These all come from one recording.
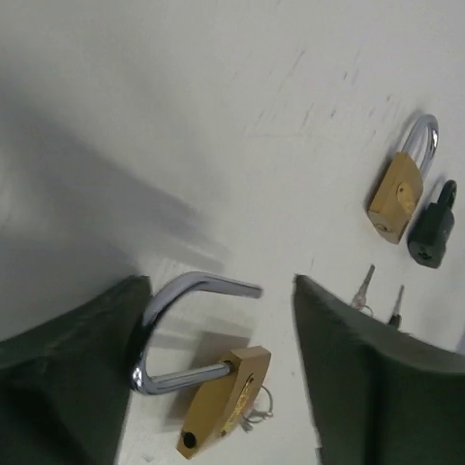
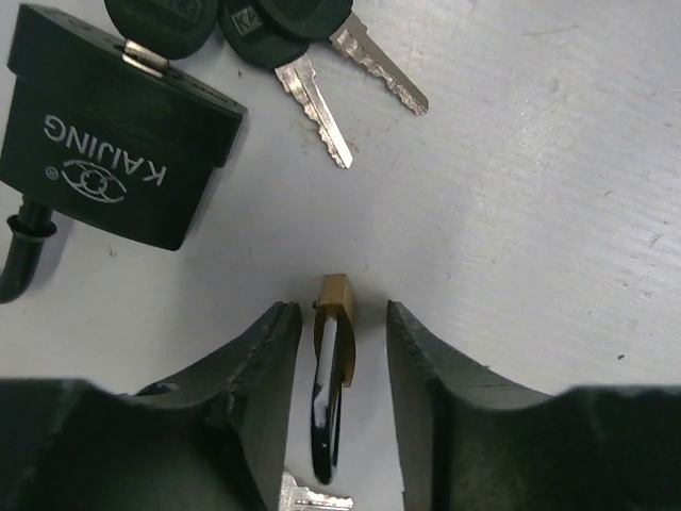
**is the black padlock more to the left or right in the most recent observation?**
left

